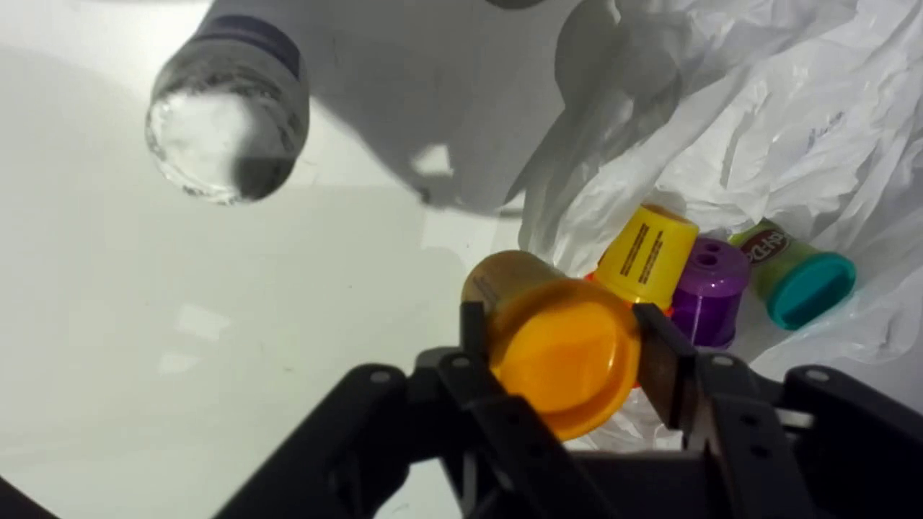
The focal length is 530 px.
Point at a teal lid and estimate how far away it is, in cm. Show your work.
Pixel: (818, 282)
Endpoints: (769, 315), (851, 262)
Size in pixels = √((851 − 769)² + (315 − 262)²) = 98 px
Actual size ≈ 5.2 cm
Distance from the camera = focal length × actual size ÷ size in pixels = 530 × 5.2 ÷ 98 = 28.1 cm
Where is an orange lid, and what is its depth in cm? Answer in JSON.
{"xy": [565, 365], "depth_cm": 15.6}
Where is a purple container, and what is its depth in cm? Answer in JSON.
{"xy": [716, 274], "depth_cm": 29.3}
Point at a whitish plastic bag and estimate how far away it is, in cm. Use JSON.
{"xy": [745, 110], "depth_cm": 27.8}
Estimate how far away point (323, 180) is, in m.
0.249
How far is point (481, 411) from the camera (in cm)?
9.8
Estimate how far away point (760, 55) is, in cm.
21.2
